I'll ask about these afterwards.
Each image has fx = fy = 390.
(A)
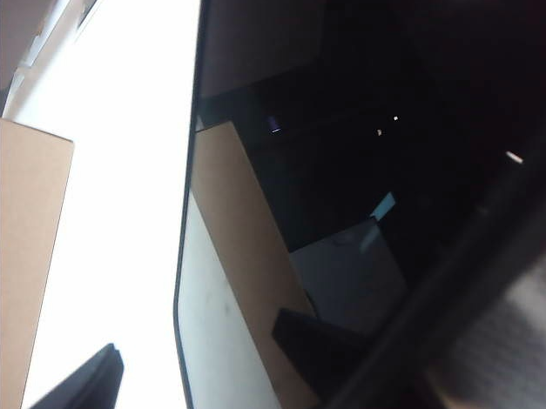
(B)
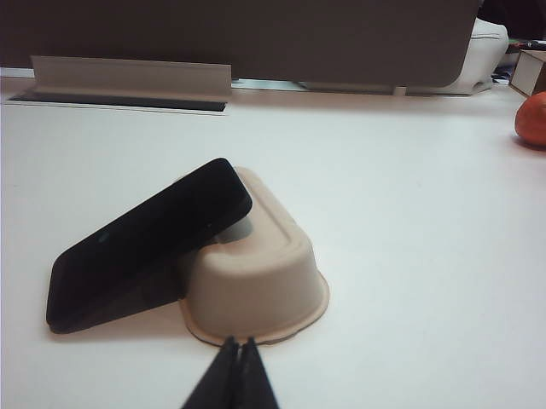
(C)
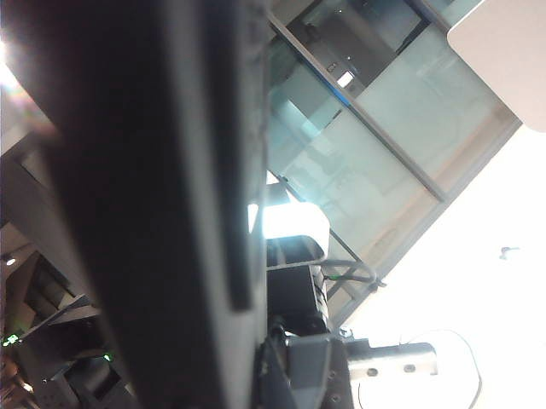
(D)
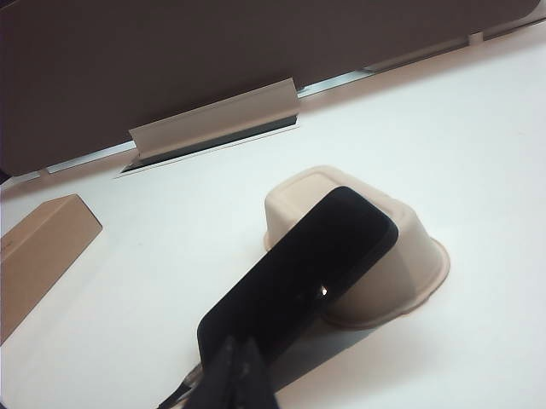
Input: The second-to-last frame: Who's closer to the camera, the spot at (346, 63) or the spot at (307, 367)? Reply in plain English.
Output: Of the spot at (346, 63) and the spot at (307, 367), the lower depth value goes to the spot at (307, 367).
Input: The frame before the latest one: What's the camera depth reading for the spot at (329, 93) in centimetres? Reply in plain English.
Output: The spot at (329, 93) has a depth from the camera of 316.5cm.
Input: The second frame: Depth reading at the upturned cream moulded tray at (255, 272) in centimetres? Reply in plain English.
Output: The camera sees the upturned cream moulded tray at (255, 272) at a depth of 25.6cm.
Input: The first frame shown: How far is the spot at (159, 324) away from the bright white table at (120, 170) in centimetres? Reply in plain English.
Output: The direct distance between the spot at (159, 324) and the bright white table at (120, 170) works out to 12.7cm.
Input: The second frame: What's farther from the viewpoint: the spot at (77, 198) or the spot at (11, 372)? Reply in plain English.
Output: Between the spot at (77, 198) and the spot at (11, 372), the greater distance from the camera belongs to the spot at (77, 198).
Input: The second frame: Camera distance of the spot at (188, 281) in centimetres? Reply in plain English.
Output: Along the camera's viewing axis, the spot at (188, 281) is 28.7cm out.
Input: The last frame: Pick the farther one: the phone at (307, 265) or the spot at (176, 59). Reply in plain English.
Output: Comparing how far the phone at (307, 265) and the spot at (176, 59) are from the camera, the farther is the spot at (176, 59).
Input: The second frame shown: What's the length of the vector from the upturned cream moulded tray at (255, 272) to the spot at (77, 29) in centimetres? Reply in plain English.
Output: From the upturned cream moulded tray at (255, 272) to the spot at (77, 29) it is 68.8cm.
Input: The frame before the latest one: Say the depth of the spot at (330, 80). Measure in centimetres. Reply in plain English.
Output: The z-distance from the camera to the spot at (330, 80) is 316.0cm.
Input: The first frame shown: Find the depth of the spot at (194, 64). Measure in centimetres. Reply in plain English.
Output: The depth at the spot at (194, 64) is 22.7cm.
